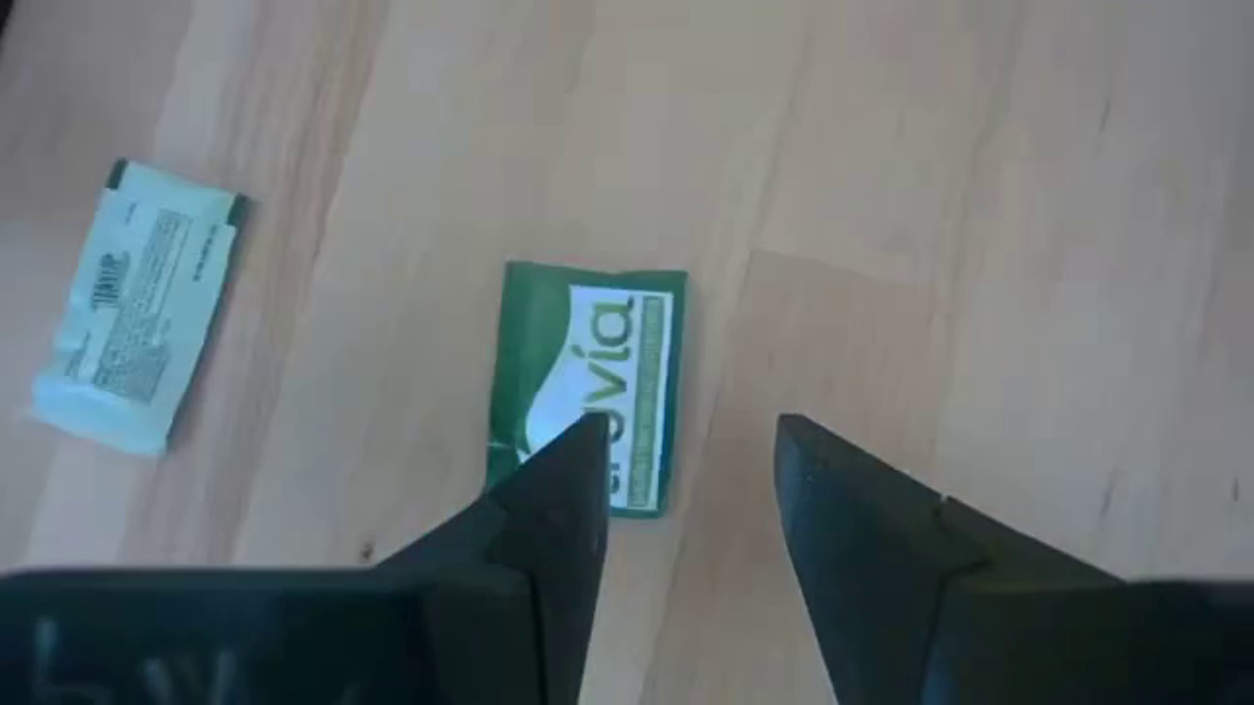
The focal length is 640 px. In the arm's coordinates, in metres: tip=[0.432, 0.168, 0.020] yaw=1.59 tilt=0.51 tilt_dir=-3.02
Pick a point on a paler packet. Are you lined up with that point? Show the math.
Paler packet: pixel (136, 312)
Going straight down, the gripper lands at: (688, 454)
Offset right in the image: about -0.123 m
Offset up in the image: about 0.031 m
Image right, in the arm's axes = (cos(yaw), sin(yaw)) = (cos(1.59), sin(1.59)) = (-0.019, 1.000)
Image up, in the arm's axes = (-sin(yaw), cos(yaw)) = (-1.000, -0.019)
Move = offset right * image right + offset up * image up = -0.123 * (-0.019, 1.000) + 0.031 * (-1.000, -0.019) = (-0.029, -0.124) m
New position = tip + move = (0.432, 0.168) + (-0.029, -0.124) = (0.403, 0.044) m
Distance to move = sqrt((-0.029)^2 + (-0.124)^2) = 0.127 m
Lined up (within 0.02 m)? 0.127 >= 0.02, so no
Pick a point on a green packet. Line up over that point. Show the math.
Green packet: pixel (586, 382)
Going straight down, the gripper lands at: (688, 454)
Offset right in the image: about -0.021 m
Offset up in the image: about 0.015 m
Image right, in the arm's axes = (cos(yaw), sin(yaw)) = (cos(1.59), sin(1.59)) = (-0.019, 1.000)
Image up, in the arm's axes = (-sin(yaw), cos(yaw)) = (-1.000, -0.019)
Move = offset right * image right + offset up * image up = -0.021 * (-0.019, 1.000) + 0.015 * (-1.000, -0.019) = (-0.015, -0.021) m
New position = tip + move = (0.432, 0.168) + (-0.015, -0.021) = (0.417, 0.147) m
Distance to move = sqrt((-0.015)^2 + (-0.021)^2) = 0.026 m
Lined up to begin with (within 0.02 m)? 0.026 >= 0.02, so no
